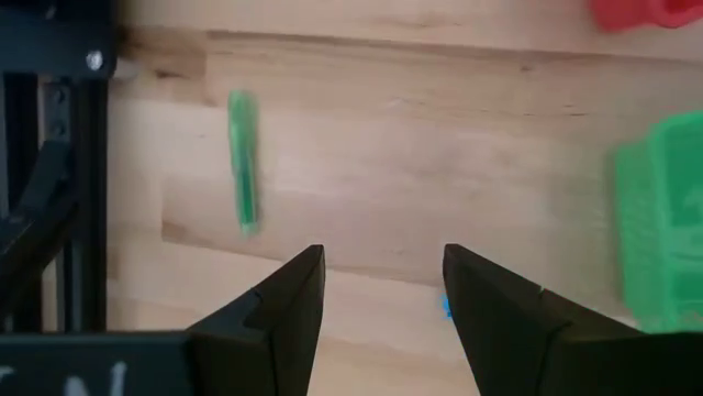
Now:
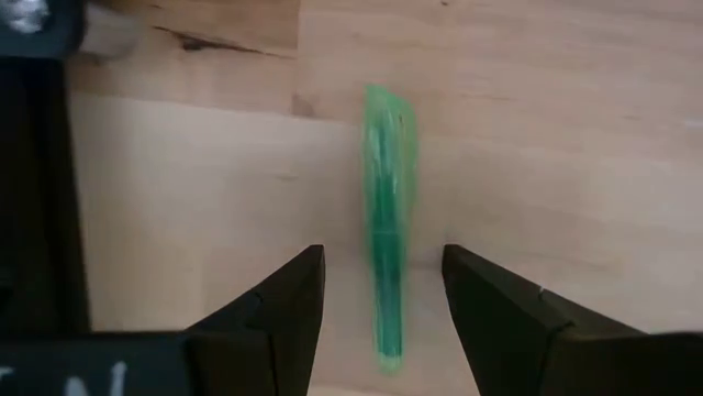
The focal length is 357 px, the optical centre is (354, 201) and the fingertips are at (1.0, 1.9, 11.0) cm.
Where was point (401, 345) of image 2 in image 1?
[256, 214]
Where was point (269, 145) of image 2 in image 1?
[194, 120]
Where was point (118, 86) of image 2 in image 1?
[129, 93]
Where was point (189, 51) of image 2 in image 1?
[161, 78]
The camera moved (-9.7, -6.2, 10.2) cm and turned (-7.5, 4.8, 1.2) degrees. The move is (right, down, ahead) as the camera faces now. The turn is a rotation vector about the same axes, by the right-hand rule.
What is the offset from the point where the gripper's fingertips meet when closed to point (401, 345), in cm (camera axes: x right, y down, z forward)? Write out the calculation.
Match in image 1: (256, 214)
Lens distortion: small
Without the rotation = (256, 214) rotated by (7.5, -4.8, -1.2) degrees = (222, 169)
Disparity in x = 222 - 401 = -179 px
Pixels from centre = 222 - 354 = -132 px
Depth = (focal length · move right - pixels from centre · move ahead) / disparity = (357 · (-9.7) - (-132) · 10.2) / (-179) = (-3462.9 - (-1346.4)) / (-179) = -2116.5 / (-179) = 11.8 cm
Right of the camera = (x - centre x) · depth / focal length = (401 - 354) · 11.8 / 357 = 1.6 cm
Down from the camera = (y - centre y) · depth / focal length = (345 - 201) · 11.8 / 357 = 4.8 cm
From the fingertips = (right, down, depth) - fingertips = (1.6, 4.8, 11.8) - (1.0, 1.9, 11.0) = (0.6, 2.9, 0.8) cm
Between the fingers? no
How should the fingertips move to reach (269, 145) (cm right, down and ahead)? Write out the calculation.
Match in image 1: (194, 120)
Lens distortion: small
Without the rotation = (194, 120) rotated by (7.5, -4.8, -1.2) degrees = (147, 68)
Disparity in x = 147 - 269 = -122 px
Pixels from centre = 147 - 354 = -207 px
Depth = (focal length · move right - pixels from centre · move ahead) / disparity = (357 · (-9.7) - (-207) · 10.2) / (-122) = (-3462.9 - (-2111.4)) / (-122) = -1351.5 / (-122) = 11.1 cm
Right of the camera = (x - centre x) · depth / focal length = (269 - 354) · 11.1 / 357 = -2.6 cm
Down from the camera = (y - centre y) · depth / focal length = (145 - 201) · 11.1 / 357 = -1.7 cm
From the fingertips = (right, down, depth) - fingertips = (-2.6, -1.7, 11.1) - (1.0, 1.9, 11.0) = (-3.6, -3.6, 0.1) cm
Between the fingers? no
